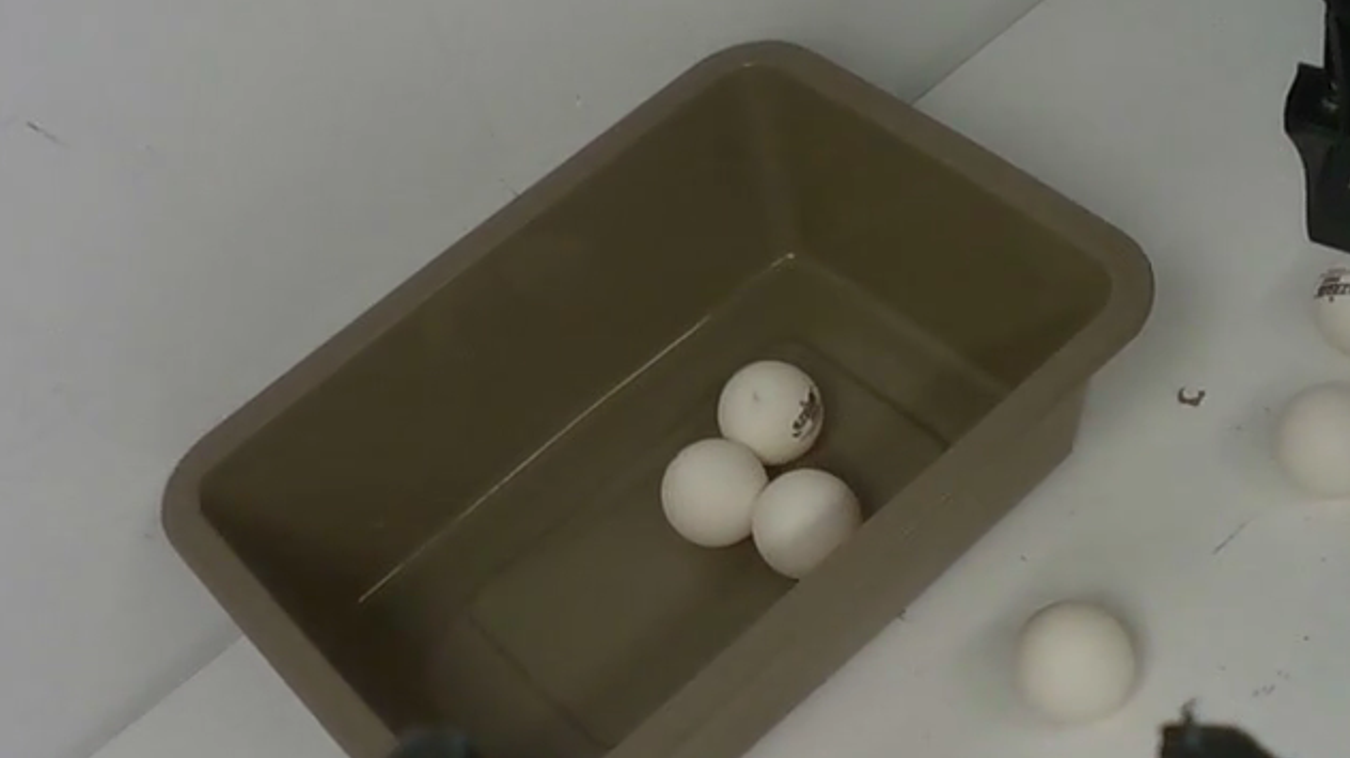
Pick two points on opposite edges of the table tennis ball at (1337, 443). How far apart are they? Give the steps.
Actual size ≈ 3.8 cm
Edges: (1337, 385), (1337, 496)
Apparent size = 496 − 385 = 111 px
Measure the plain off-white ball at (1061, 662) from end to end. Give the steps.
Actual size ≈ 3.9 cm
Edges: (1017, 662), (1137, 662)
Apparent size = 1137 − 1017 = 120 px
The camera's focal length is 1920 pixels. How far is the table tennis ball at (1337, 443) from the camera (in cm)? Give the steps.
Distance from the camera = focal length × actual size ÷ apparent size = 1920 × 3.8 ÷ 111 = 65.7 cm
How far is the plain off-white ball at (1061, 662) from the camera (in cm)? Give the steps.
Distance from the camera = focal length × actual size ÷ apparent size = 1920 × 3.9 ÷ 120 = 62.4 cm
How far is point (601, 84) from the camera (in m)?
0.74
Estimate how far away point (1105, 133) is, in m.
0.82
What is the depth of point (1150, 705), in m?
0.64
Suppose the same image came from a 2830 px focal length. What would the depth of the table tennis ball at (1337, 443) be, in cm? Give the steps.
Distance from the camera = focal length × actual size ÷ apparent size = 2830 × 3.8 ÷ 111 = 96.9 cm
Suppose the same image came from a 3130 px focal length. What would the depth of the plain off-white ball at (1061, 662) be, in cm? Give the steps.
Distance from the camera = focal length × actual size ÷ apparent size = 3130 × 3.9 ÷ 120 = 101.7 cm
